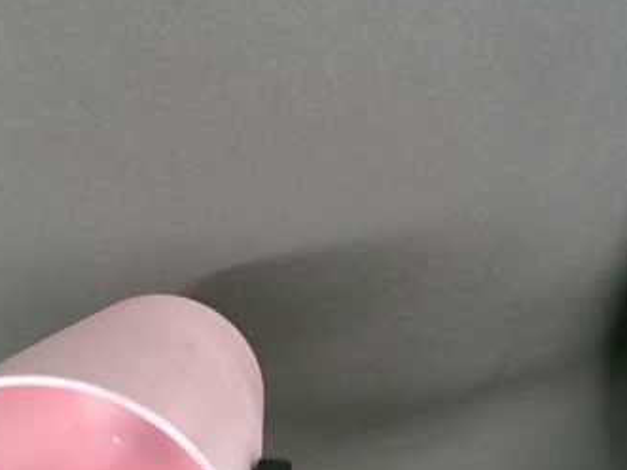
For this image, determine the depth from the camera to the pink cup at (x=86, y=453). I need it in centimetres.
21.4
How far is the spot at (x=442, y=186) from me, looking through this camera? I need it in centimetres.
23.8
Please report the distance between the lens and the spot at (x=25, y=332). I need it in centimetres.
23.6
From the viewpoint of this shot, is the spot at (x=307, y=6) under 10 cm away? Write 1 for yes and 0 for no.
0
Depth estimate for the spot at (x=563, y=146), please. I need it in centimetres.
23.8
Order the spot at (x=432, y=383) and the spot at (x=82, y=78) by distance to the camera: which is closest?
spot at (x=82, y=78)
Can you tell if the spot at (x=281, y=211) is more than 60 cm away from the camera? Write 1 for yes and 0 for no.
0
